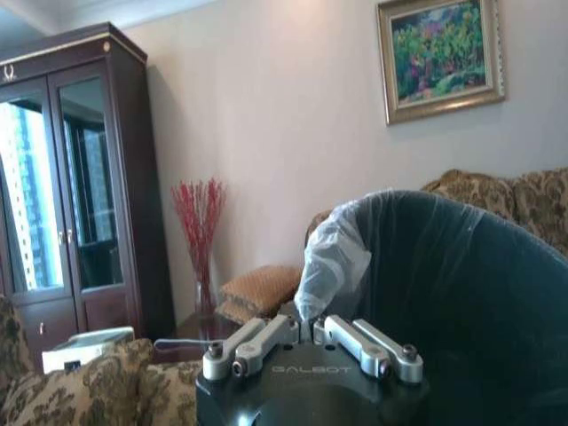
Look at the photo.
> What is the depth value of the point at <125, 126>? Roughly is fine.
193cm
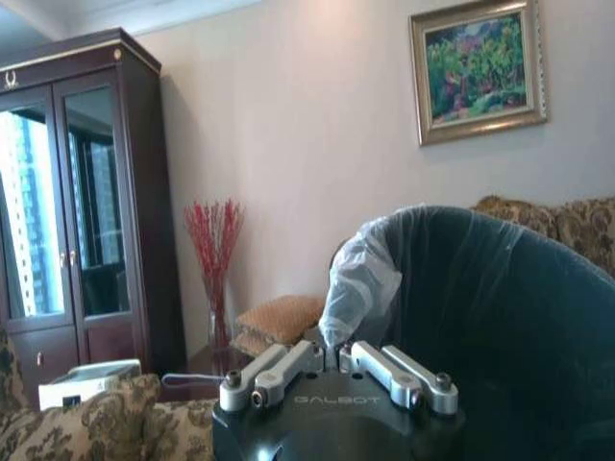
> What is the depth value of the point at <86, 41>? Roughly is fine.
183cm
